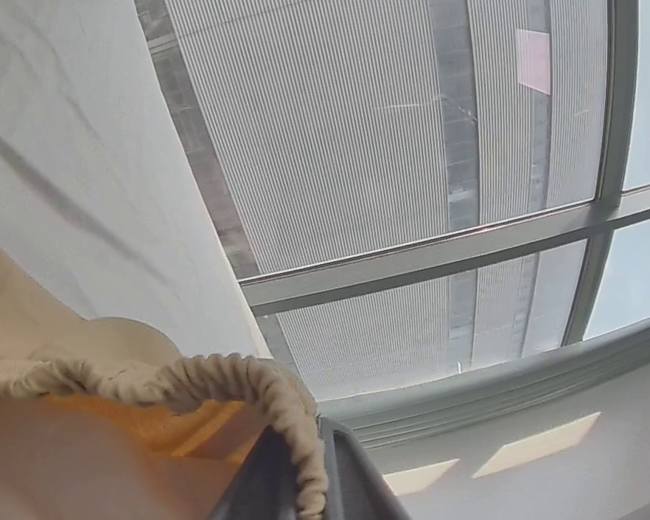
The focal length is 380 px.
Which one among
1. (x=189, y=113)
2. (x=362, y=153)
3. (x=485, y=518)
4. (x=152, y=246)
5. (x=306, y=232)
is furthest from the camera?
(x=485, y=518)

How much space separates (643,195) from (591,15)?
90.8 centimetres

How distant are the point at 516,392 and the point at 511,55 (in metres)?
1.674

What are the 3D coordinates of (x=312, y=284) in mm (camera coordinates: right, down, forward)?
(-52, 99, 1548)

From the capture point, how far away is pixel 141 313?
0.683m

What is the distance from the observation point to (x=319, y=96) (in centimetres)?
118.3

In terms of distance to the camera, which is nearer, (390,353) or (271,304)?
(271,304)

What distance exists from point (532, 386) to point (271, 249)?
159.5 centimetres

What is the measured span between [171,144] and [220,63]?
0.321 metres

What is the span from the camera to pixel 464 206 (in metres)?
1.510

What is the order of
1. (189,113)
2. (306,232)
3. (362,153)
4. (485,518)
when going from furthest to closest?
(485,518) > (306,232) > (362,153) > (189,113)

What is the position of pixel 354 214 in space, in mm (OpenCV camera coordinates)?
(113, -176, 1473)

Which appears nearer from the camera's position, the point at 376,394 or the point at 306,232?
the point at 306,232

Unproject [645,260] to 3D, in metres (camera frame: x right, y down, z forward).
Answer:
(1.800, 0.037, 1.796)

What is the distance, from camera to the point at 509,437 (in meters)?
1.994

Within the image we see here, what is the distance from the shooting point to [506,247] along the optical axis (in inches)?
57.97

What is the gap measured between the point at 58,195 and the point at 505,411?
90.87 inches

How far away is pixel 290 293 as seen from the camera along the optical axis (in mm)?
1531

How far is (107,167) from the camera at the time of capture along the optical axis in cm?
63.8

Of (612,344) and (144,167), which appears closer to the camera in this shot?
(144,167)

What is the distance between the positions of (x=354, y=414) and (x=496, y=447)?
875 mm

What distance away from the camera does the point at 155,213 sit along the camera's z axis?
825 mm

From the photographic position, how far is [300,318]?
1592 mm
